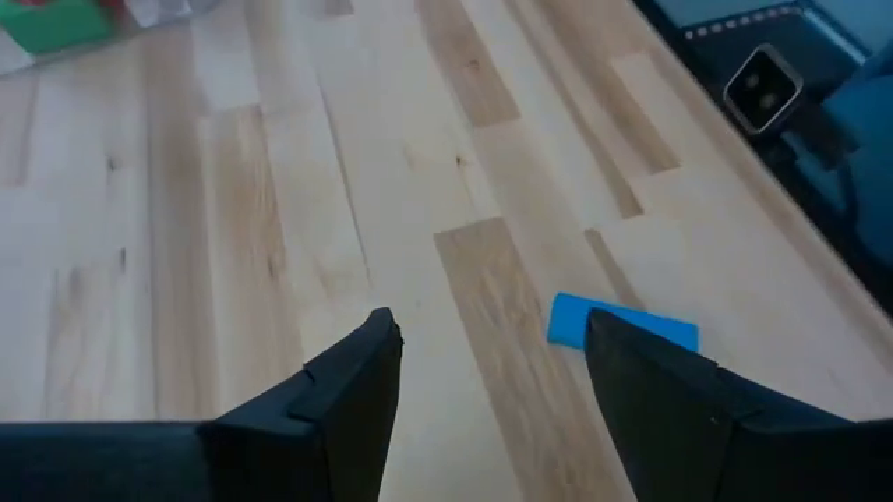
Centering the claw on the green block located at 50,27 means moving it 30.7 cm left and 10.1 cm up.
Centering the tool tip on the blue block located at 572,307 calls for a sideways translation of 5.4 cm right.
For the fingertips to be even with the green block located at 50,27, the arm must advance 27.1 cm.
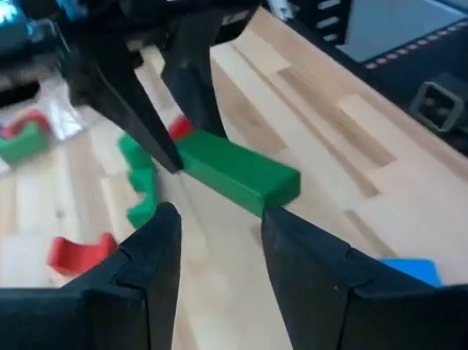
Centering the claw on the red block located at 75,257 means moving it 12.6 cm left and 15.5 cm down.
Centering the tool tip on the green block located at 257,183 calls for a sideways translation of 2.1 cm right.
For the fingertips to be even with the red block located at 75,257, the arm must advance 19.8 cm.
